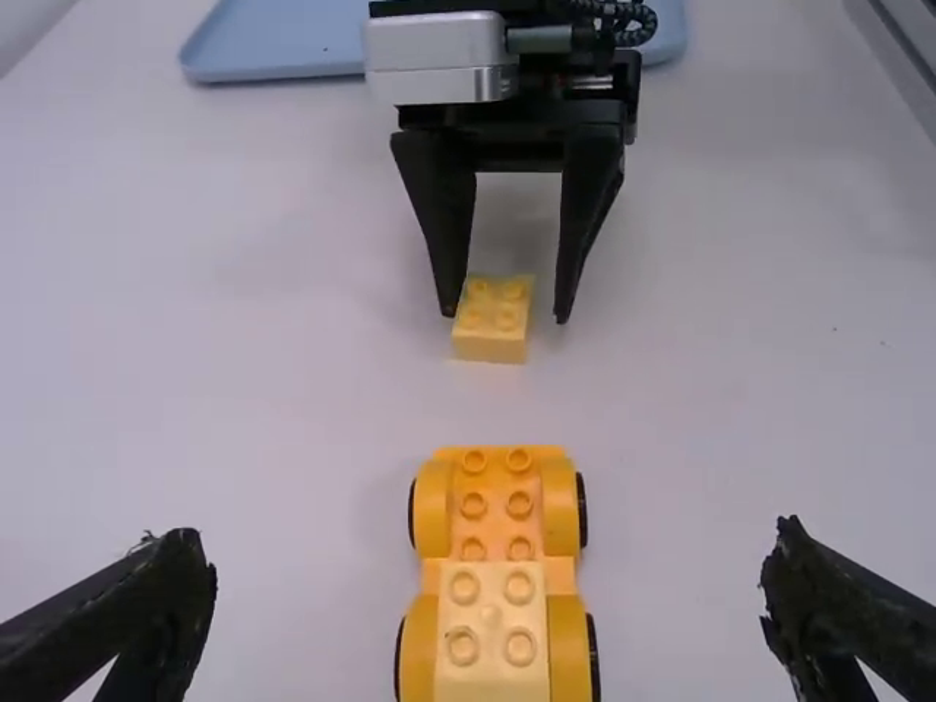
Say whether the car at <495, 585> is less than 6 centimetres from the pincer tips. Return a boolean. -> False
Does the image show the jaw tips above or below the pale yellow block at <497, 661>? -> Above.
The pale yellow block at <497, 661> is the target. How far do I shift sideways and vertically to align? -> Right: 0.4 centimetres and down: 7.3 centimetres.
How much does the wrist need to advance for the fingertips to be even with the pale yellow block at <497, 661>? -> 3.4 centimetres.
